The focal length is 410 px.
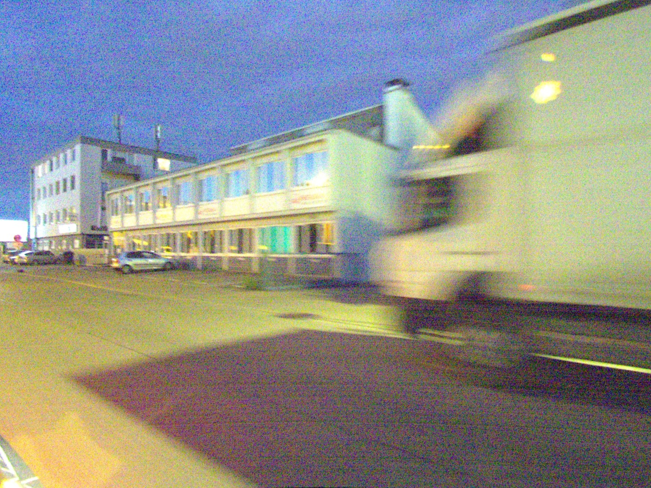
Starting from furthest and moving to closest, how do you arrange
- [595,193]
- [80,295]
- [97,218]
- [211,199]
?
[97,218] → [211,199] → [80,295] → [595,193]

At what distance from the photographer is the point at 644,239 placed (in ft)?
11.9

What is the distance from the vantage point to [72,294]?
17.6 metres

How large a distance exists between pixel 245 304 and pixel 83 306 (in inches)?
207

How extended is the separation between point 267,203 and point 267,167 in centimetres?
194

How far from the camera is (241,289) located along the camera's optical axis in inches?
692

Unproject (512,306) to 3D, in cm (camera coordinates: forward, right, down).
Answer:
(467, 213, 69)

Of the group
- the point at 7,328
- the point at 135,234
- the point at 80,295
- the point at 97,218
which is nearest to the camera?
the point at 7,328

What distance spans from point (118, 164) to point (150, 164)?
426cm

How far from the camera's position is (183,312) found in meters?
11.7

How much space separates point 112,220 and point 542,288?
38.9m

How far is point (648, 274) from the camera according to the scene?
3.60m

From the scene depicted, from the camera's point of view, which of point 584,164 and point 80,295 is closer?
point 584,164

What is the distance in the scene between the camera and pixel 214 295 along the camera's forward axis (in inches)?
625

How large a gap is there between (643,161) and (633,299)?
1.20 meters

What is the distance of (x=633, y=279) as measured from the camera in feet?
12.0

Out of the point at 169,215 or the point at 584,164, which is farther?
the point at 169,215

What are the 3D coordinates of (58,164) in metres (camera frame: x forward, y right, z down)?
(48.03, -32.04, -9.21)

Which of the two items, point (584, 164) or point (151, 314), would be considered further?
point (151, 314)

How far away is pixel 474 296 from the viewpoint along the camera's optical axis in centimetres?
466

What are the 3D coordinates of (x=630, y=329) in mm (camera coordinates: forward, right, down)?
(3762, 2778, 757)

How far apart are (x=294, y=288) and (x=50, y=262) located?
39606 mm

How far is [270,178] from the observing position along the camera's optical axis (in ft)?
88.5
